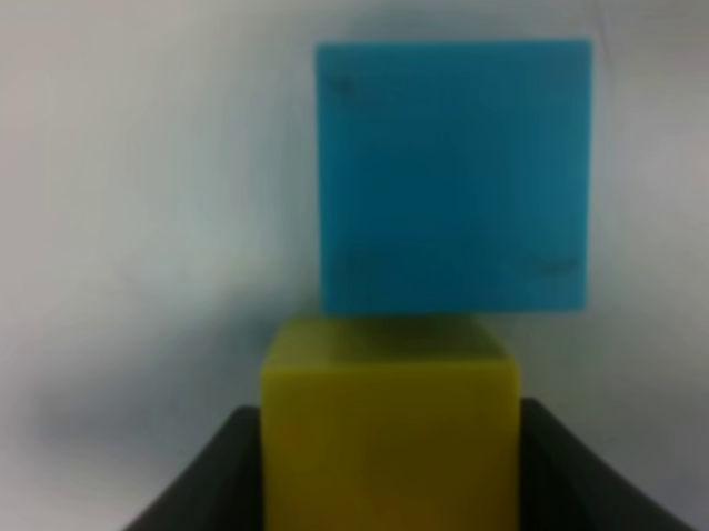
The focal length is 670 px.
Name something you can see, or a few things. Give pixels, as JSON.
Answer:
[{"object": "yellow cube", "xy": [388, 427]}, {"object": "sky-blue cube", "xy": [452, 178]}]

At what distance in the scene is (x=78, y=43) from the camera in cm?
14.2

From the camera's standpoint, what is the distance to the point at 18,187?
0.14 metres

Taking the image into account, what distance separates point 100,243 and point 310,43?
0.202 feet

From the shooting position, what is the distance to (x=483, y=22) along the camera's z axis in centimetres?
14.1

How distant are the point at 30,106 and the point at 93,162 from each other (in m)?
0.02

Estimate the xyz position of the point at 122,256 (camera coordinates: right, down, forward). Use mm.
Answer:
(-50, -2, 145)

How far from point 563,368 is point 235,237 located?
0.08 m

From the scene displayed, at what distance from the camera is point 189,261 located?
0.473 feet

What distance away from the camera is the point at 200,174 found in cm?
14.2

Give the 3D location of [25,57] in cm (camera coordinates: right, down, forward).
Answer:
(-6.9, -4.4, 14.2)

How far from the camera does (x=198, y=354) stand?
146 millimetres

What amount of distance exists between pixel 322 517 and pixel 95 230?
7.8 cm

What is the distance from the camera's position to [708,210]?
5.64 inches

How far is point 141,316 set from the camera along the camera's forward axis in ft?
0.48
